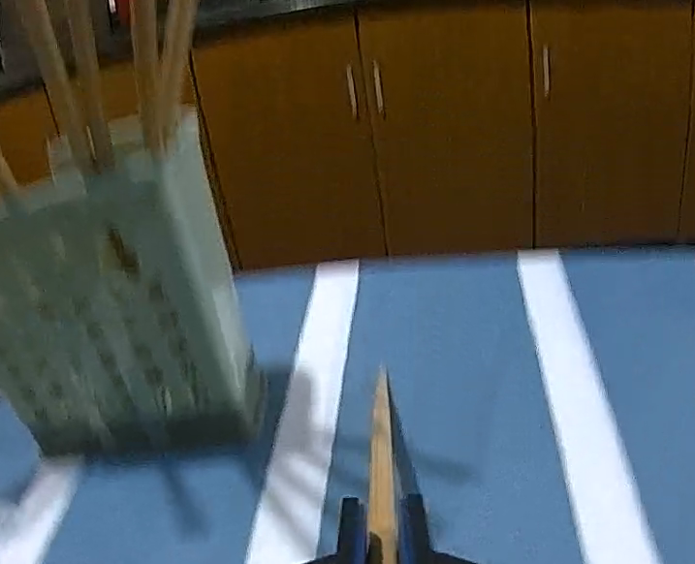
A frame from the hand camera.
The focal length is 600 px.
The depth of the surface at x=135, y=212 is 21 cm.
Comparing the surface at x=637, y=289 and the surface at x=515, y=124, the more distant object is the surface at x=515, y=124.
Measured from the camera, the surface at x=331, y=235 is 150 cm away.
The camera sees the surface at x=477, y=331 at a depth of 33 cm.
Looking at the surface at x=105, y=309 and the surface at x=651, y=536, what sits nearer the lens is the surface at x=651, y=536.
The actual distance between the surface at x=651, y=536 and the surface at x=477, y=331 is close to 16 cm.
